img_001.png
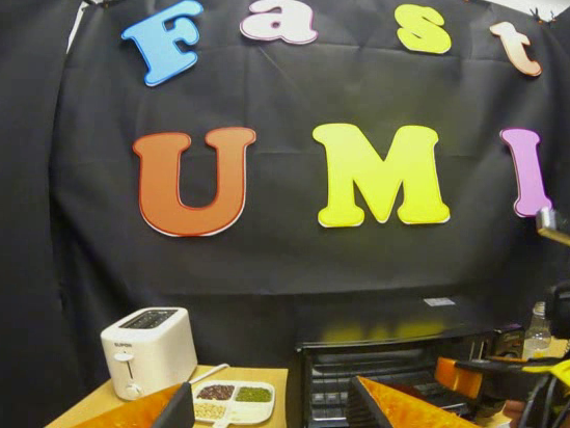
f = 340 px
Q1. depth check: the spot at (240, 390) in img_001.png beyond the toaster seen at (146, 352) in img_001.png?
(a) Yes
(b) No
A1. (a)

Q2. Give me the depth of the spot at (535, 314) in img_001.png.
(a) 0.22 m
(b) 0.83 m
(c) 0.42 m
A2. (c)

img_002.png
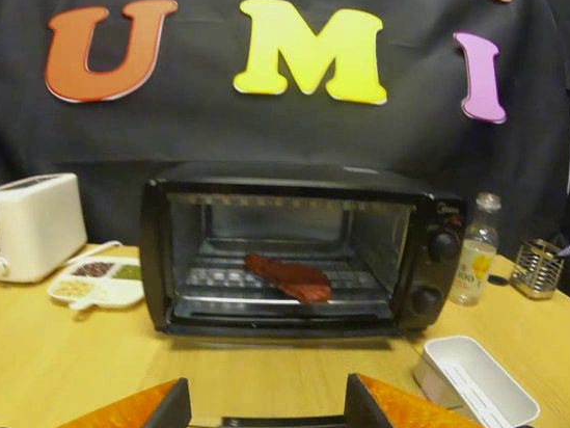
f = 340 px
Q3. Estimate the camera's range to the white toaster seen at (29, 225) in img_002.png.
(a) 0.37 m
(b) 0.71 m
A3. (a)

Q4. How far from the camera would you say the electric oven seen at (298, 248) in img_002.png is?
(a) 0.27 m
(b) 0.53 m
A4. (b)

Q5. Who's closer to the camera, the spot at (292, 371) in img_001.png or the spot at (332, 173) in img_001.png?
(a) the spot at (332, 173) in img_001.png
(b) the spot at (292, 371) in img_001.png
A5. (b)

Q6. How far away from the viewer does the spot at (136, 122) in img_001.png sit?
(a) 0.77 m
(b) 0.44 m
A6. (a)

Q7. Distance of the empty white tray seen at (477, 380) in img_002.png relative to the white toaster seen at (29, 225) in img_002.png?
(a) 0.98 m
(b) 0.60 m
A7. (b)

